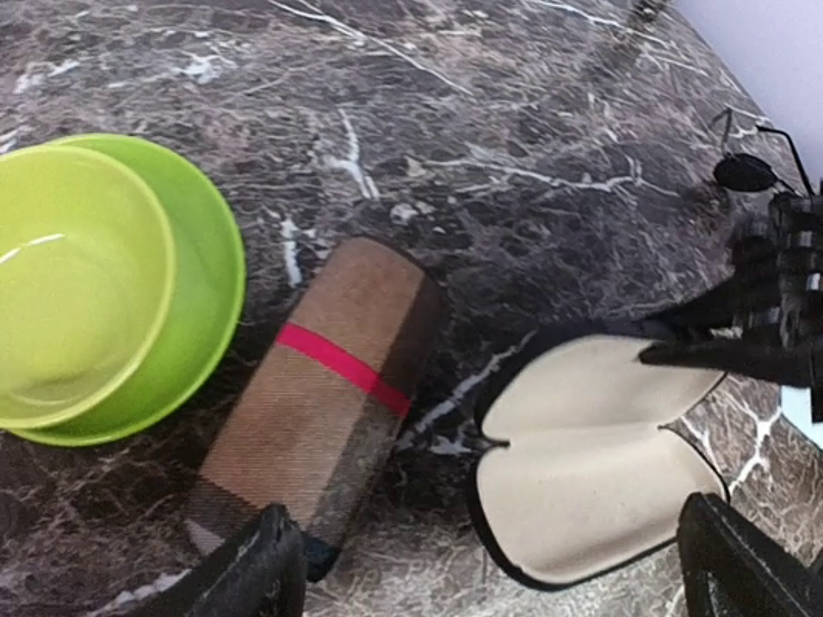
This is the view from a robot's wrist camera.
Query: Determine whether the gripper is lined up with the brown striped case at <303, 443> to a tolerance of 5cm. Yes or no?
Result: no
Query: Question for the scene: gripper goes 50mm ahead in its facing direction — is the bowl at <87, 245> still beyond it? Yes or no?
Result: yes
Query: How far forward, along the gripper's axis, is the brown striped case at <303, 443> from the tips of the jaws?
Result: 0.067m
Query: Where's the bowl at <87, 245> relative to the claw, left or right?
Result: left
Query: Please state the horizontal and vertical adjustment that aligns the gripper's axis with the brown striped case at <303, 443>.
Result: left 0.066m; down 0.045m
